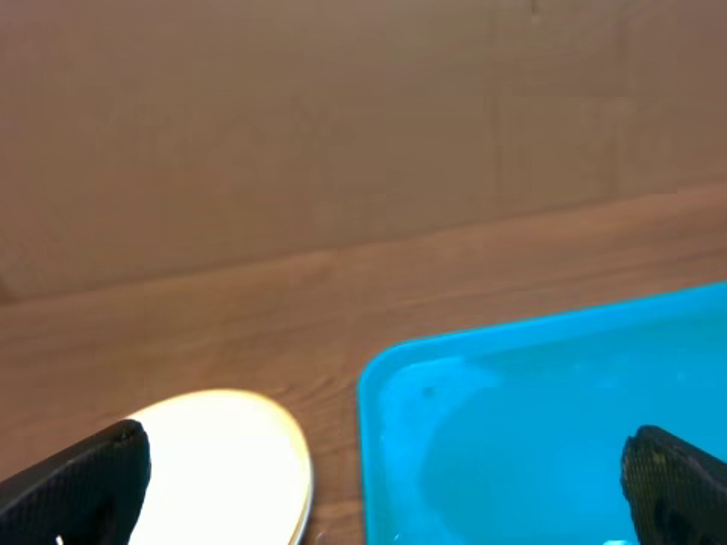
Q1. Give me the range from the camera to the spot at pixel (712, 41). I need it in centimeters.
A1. 53.7 cm

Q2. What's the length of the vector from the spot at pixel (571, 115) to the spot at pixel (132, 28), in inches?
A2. 19.7 in

